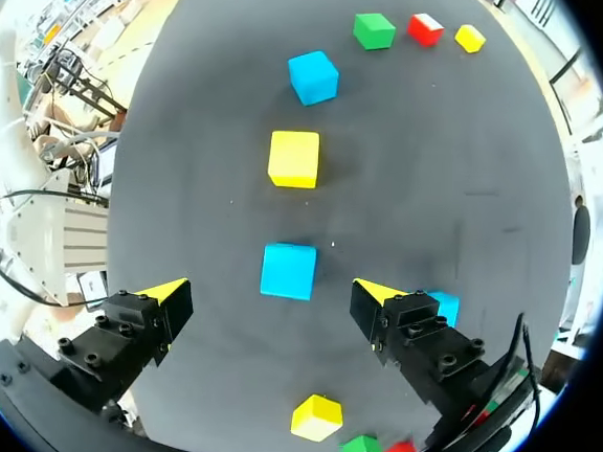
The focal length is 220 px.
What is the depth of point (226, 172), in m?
0.17
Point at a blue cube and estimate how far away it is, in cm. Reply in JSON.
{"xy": [288, 271], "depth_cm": 12.4}
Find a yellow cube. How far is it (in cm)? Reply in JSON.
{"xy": [295, 160], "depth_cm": 13.2}
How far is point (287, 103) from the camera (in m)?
0.17
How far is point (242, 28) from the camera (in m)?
0.20
